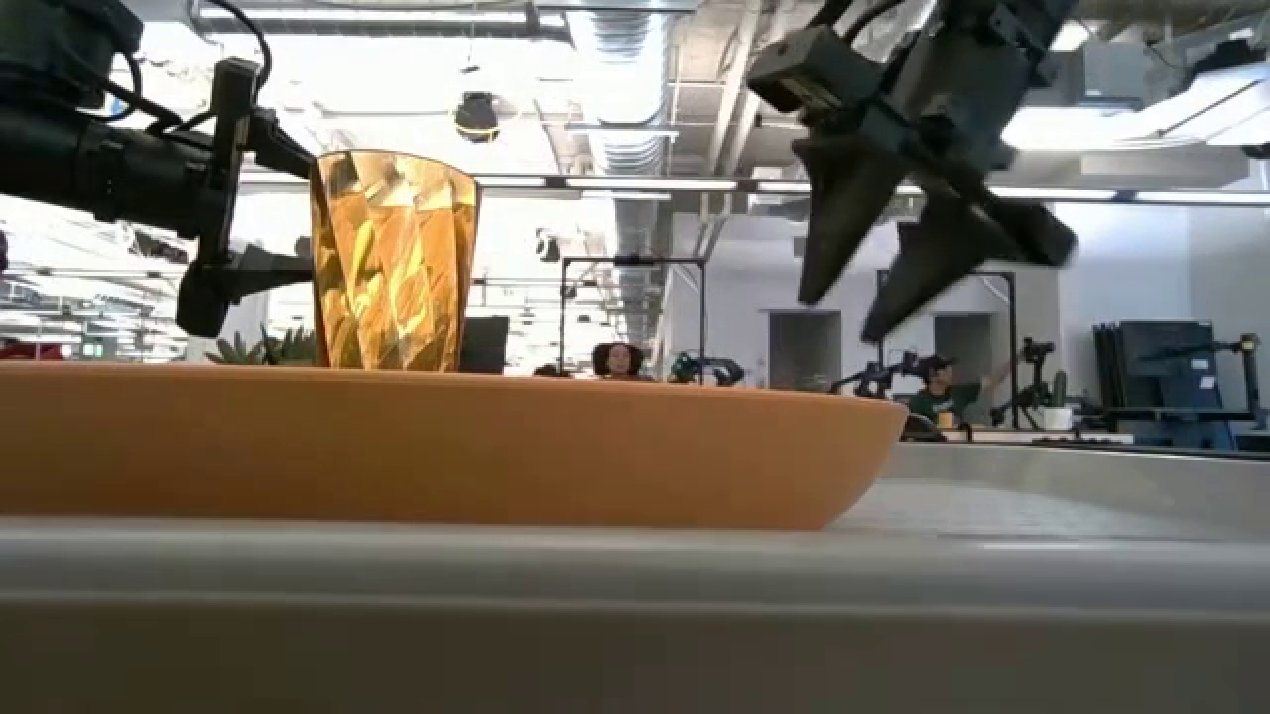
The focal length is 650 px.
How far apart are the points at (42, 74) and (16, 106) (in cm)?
2.5
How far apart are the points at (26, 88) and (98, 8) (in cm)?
6.4
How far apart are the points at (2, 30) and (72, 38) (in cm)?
3.1
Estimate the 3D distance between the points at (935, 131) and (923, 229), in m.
0.05
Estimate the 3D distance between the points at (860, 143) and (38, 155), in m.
0.45
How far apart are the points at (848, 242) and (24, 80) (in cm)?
47.2
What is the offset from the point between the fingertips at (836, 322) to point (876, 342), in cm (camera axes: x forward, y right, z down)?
0.3, 2.1, 1.0
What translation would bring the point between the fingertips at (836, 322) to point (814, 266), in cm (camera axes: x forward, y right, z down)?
-1.8, -1.6, -2.5
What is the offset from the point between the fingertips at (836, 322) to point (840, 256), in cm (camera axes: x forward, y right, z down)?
-2.5, -0.6, -2.8
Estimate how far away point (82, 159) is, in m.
0.38
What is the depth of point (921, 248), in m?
0.32
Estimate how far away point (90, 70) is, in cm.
39.0
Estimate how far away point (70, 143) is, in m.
0.38
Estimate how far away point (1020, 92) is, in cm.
28.7
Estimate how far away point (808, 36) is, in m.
0.25
